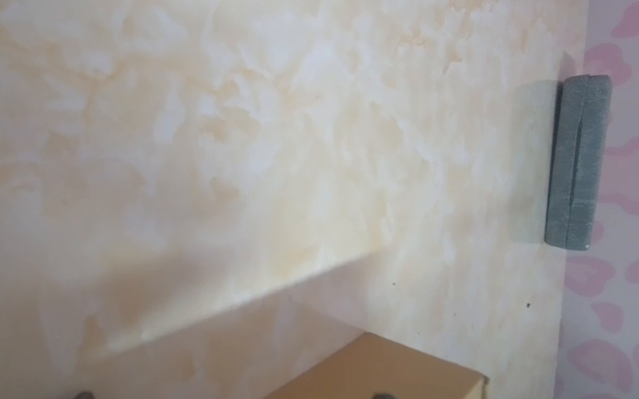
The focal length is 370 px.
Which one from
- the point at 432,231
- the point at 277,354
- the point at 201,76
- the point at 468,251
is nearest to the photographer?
the point at 201,76

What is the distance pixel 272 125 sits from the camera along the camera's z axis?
0.132 m

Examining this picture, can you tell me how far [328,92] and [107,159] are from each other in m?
0.094

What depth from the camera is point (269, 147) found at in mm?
132

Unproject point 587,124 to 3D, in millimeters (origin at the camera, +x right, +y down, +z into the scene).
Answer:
(246, -67, 433)

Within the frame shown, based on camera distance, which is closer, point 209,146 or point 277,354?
point 209,146

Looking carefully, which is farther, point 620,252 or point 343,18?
point 620,252

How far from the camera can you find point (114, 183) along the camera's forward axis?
0.088 m

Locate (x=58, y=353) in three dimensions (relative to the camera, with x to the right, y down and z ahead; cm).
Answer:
(-6.4, 3.6, 8.0)

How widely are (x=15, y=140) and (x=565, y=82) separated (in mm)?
488

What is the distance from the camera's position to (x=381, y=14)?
0.595ft

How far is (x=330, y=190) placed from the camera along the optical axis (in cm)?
16.2

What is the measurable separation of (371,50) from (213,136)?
96 mm

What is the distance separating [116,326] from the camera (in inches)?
3.61

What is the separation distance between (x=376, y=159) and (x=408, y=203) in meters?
0.041

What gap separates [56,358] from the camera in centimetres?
8.0

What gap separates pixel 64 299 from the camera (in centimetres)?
8.0

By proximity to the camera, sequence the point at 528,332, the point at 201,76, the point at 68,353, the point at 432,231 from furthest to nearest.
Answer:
the point at 528,332 > the point at 432,231 > the point at 201,76 > the point at 68,353

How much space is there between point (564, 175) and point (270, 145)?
401mm

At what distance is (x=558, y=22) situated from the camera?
0.430 metres

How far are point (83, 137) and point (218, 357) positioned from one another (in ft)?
0.258

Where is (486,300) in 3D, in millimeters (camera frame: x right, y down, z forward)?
(124, 75, 334)

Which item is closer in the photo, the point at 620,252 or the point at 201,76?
the point at 201,76
